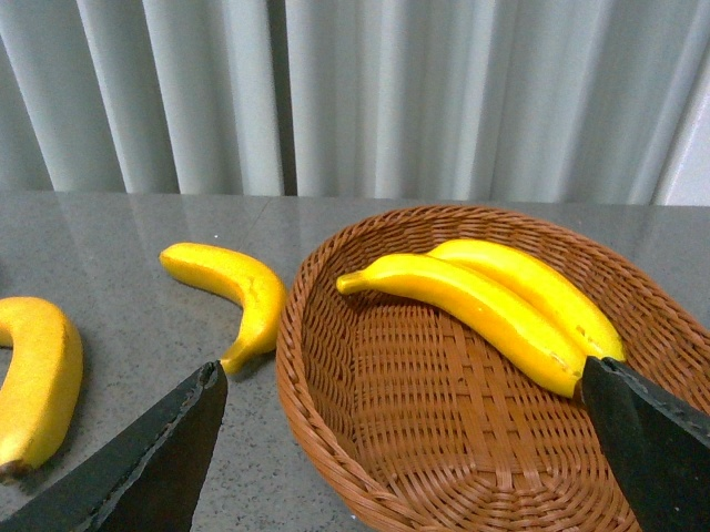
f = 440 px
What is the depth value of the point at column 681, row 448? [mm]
74 millimeters
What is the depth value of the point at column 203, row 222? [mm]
558 millimeters
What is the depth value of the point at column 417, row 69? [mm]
569 millimeters
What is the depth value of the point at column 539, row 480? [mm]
241 millimeters
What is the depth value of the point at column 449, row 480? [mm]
241 millimeters
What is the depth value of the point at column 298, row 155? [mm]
621 millimeters
